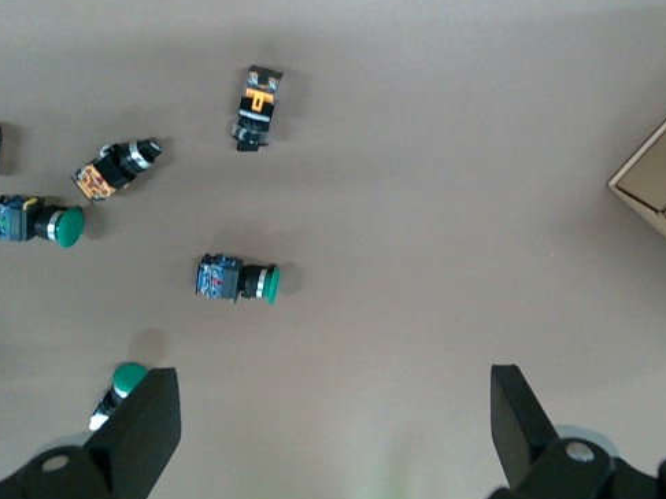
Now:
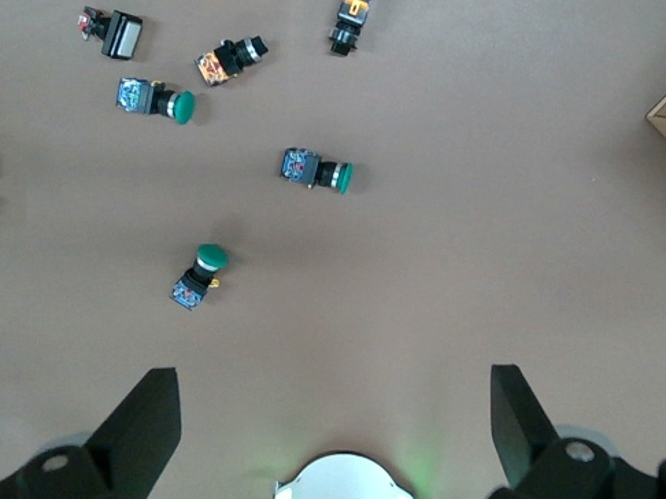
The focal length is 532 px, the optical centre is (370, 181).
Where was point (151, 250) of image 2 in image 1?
[61, 375]
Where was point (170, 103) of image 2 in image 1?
[50, 226]
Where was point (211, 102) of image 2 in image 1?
[103, 213]
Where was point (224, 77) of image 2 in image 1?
[111, 191]
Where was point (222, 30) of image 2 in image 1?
[102, 131]
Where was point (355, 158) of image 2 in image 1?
[282, 257]
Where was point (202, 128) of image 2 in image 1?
[95, 243]
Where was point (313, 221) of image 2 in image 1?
[242, 327]
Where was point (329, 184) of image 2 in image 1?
[254, 295]
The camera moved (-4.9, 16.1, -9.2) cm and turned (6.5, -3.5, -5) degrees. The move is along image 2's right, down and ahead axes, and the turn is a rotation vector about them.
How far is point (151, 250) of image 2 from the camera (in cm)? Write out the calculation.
Same point in image 1: (61, 375)
Lens distortion: small
With the camera's turn undone = (61, 375) rotated by (-6.5, 3.5, 5) degrees = (72, 411)
Shift in y = 411 - 250 = 161 px
Pixels from centre = 411 - 181 = 230 px
Depth = (focal length * move down - pixels from centre * move ahead) / shift = (532 * 16.1 - 230 * (-9.2)) / 161 = (8565.2 - (-2116)) / 161 = 10681.2 / 161 = 66.3 cm
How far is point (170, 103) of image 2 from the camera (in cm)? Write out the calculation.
Same point in image 1: (50, 226)
Lens distortion: small
With the camera's turn undone = (50, 226) rotated by (-6.5, 3.5, 5) degrees = (84, 259)
Shift in y = 259 - 103 = 156 px
Pixels from centre = 259 - 181 = 78 px
Depth = (focal length * move down - pixels from centre * move ahead) / shift = (532 * 16.1 - 78 * (-9.2)) / 156 = (8565.2 - (-717.6)) / 156 = 9282.8 / 156 = 59.5 cm
